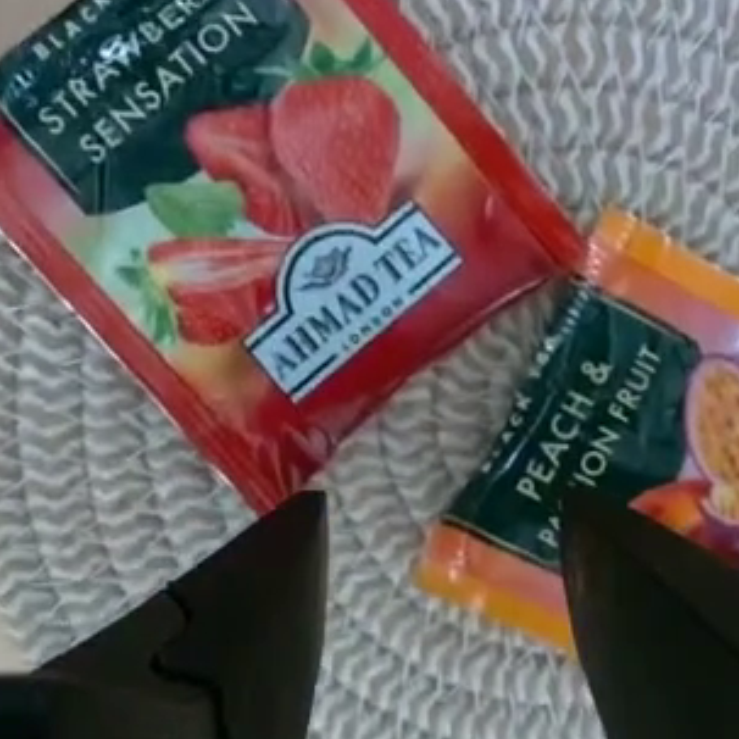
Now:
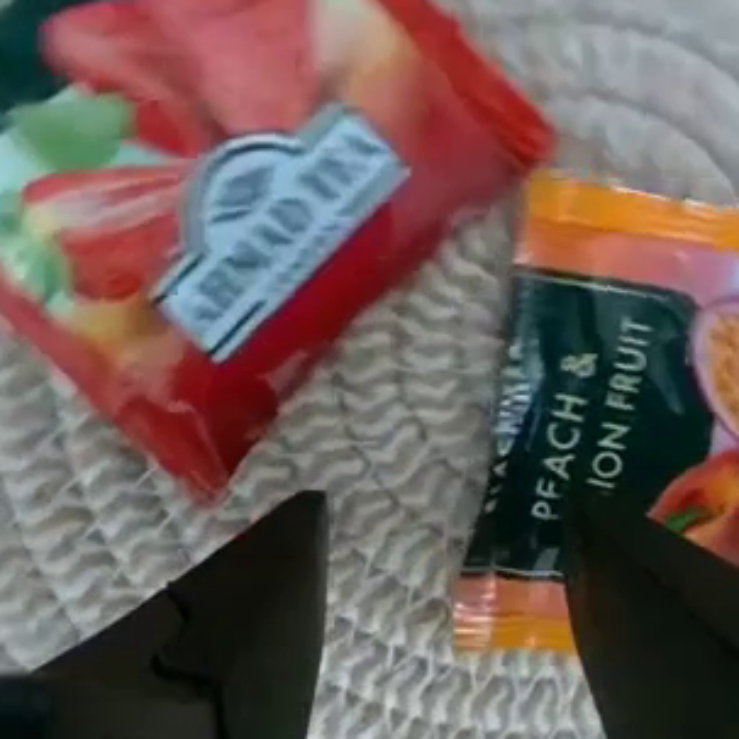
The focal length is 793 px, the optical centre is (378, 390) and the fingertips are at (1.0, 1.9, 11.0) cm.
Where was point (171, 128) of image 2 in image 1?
[275, 211]
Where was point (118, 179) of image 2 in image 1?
[226, 248]
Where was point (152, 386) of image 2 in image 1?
[236, 418]
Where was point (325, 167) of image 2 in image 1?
[395, 252]
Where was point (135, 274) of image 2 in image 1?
[233, 324]
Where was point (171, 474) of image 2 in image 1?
[241, 494]
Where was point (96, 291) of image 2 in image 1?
[198, 336]
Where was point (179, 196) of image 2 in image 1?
[275, 265]
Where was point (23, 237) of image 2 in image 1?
[142, 288]
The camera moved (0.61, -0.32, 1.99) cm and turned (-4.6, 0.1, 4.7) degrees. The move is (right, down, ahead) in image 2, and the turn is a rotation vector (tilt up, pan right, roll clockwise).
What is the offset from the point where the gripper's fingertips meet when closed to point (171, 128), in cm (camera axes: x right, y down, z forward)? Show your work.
Match in image 1: (275, 211)
Lens distortion: small
With the camera's turn undone = (275, 211) rotated by (4.6, -0.1, -4.7) degrees = (254, 152)
Shift in x = 254 - 171 = 83 px
Pixels from centre = 254 - 378 = -124 px
Depth = (focal length × move right - pixels from centre × move ahead) / shift = (793 × 0.61 - (-124) × 1.99) / 83 = (483.73 - (-246.76)) / 83 = 730.49 / 83 = 8.8 cm
Right of the camera = (x - centre x) × depth / focal length = (171 - 378) × 8.8 / 793 = -2.3 cm
Down from the camera = (y - centre y) × depth / focal length = (128 - 390) × 8.8 / 793 = -2.9 cm
From the fingertips = (right, down, depth) - fingertips = (-2.3, -2.9, 8.8) - (1.0, 1.9, 11.0) = (-3.3, -4.8, -2.2) cm
Between the fingers? no
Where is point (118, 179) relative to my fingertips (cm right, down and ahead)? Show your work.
Match in image 1: (226, 248)
Lens distortion: small
With the camera's turn undone = (226, 248) rotated by (4.6, -0.1, -4.7) degrees = (208, 195)
Shift in x = 208 - 118 = 90 px
Pixels from centre = 208 - 378 = -170 px
Depth = (focal length × move right - pixels from centre × move ahead) / shift = (793 × 0.61 - (-170) × 1.99) / 90 = (483.73 - (-338.3)) / 90 = 822.03 / 90 = 9.1 cm
Right of the camera = (x - centre x) × depth / focal length = (118 - 378) × 9.1 / 793 = -3.0 cm
Down from the camera = (y - centre y) × depth / focal length = (179 - 390) × 9.1 / 793 = -2.4 cm
From the fingertips = (right, down, depth) - fingertips = (-3.0, -2.4, 9.1) - (1.0, 1.9, 11.0) = (-4.0, -4.3, -1.9) cm
Between the fingers? no
